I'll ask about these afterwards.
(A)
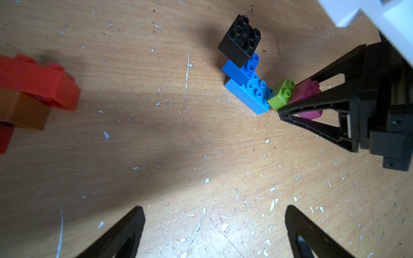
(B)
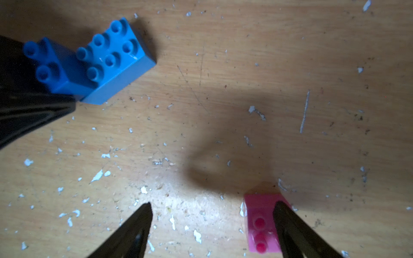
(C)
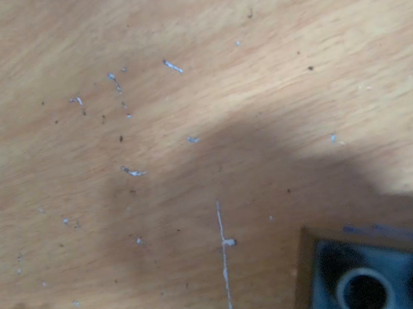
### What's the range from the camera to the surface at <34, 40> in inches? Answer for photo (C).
5.3 inches

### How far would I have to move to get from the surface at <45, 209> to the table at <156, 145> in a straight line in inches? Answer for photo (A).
3.6 inches

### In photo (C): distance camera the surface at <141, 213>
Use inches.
4.6 inches

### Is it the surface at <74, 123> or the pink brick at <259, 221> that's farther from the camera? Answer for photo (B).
The surface at <74, 123>

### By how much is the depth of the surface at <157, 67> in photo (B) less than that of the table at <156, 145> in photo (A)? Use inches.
0.9 inches

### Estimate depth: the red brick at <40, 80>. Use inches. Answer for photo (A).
3.8 inches

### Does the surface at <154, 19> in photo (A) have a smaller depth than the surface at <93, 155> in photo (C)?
No

